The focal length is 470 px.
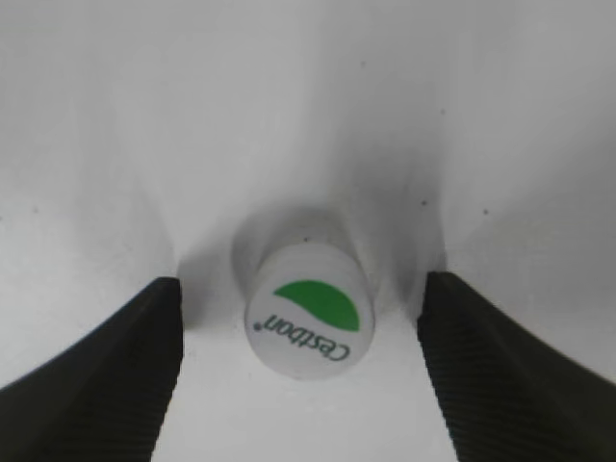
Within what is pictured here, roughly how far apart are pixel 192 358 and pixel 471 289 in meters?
0.072

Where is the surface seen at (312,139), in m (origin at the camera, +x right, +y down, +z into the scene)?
(0.000, -0.016, 0.103)

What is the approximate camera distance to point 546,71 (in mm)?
96

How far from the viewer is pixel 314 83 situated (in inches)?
3.90

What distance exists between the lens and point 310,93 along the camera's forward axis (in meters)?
0.100

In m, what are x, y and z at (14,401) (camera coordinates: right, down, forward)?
(-0.043, 0.028, 0.070)

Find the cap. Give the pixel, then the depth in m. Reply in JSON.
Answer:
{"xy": [306, 310], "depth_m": 0.095}

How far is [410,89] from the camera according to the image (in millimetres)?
98

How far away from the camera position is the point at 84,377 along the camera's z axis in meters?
0.076

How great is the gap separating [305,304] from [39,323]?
0.075m

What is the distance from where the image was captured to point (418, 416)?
0.124m

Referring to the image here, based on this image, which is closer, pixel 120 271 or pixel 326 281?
pixel 326 281

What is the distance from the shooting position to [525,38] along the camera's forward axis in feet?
0.309

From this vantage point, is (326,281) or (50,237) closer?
(326,281)

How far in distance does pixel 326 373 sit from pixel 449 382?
27mm

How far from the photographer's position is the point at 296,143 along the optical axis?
10.3cm

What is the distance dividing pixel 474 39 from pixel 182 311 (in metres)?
0.091
